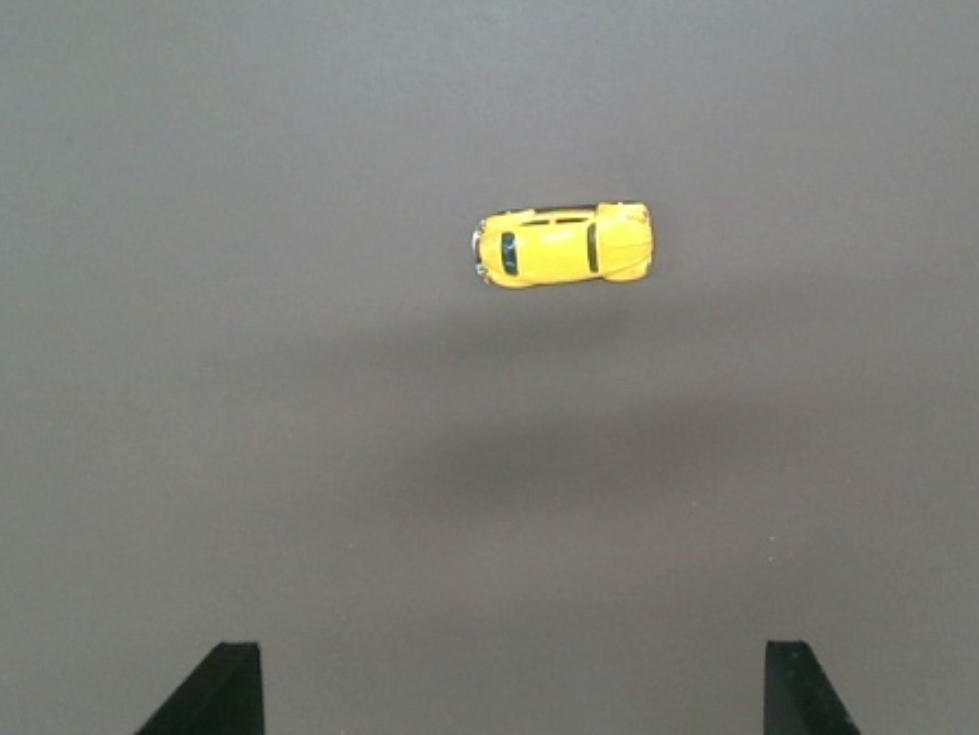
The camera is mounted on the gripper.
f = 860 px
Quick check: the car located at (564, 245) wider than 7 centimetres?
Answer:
Nope
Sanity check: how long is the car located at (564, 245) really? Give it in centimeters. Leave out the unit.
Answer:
10.8
